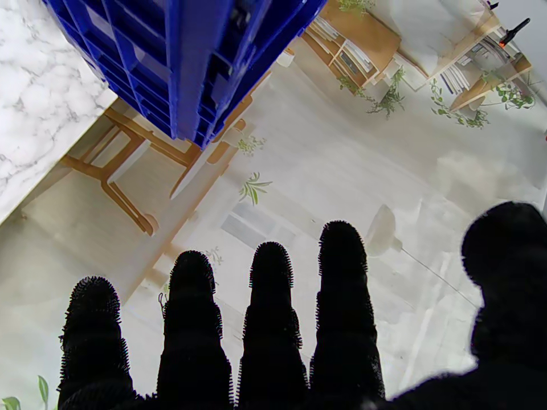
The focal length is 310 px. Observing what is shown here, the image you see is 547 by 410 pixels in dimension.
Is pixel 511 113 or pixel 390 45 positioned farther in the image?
pixel 511 113

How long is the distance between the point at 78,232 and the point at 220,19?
616 mm

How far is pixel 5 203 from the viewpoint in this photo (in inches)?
14.10

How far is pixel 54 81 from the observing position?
28.6 centimetres

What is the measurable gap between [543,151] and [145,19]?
52.20 inches

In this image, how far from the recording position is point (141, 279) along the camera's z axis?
0.60 metres

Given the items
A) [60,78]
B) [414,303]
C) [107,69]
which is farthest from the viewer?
[414,303]

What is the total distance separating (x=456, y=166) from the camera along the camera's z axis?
2.884 ft

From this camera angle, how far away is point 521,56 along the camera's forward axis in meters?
1.11

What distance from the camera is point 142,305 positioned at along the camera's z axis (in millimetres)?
582

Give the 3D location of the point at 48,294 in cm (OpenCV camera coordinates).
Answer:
(-39.1, 15.6, 52.2)

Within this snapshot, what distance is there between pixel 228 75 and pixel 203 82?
0.058ft

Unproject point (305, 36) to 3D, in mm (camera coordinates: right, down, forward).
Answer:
(86, -454, 847)

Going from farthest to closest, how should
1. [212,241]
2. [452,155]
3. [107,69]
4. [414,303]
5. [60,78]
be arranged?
[452,155]
[414,303]
[212,241]
[60,78]
[107,69]

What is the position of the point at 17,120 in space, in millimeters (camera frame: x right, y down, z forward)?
(-237, -78, 278)

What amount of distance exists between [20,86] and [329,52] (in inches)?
30.67

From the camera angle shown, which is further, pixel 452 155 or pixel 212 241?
pixel 452 155

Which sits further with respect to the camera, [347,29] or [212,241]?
[347,29]

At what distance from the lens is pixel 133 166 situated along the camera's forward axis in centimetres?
66.3

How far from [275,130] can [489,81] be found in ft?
2.52

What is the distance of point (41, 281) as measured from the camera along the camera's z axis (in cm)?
52.1

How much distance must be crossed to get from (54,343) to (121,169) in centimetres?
34.5

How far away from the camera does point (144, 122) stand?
67.8cm
